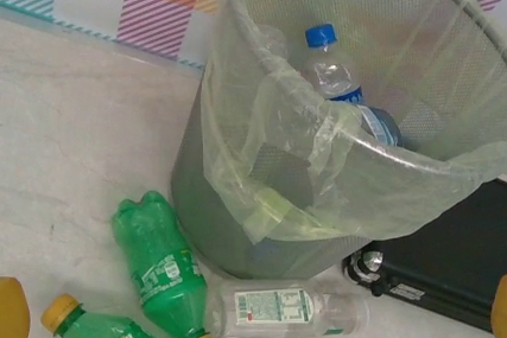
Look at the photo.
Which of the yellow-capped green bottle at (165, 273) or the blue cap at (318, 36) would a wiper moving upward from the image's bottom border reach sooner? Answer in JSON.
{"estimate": "the yellow-capped green bottle"}
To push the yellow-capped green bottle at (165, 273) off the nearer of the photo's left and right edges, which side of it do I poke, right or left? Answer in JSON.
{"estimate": "right"}
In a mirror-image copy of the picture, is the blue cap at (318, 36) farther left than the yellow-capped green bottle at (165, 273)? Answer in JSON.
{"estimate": "yes"}
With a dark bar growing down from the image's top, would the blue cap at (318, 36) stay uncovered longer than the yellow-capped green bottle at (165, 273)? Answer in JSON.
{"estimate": "no"}
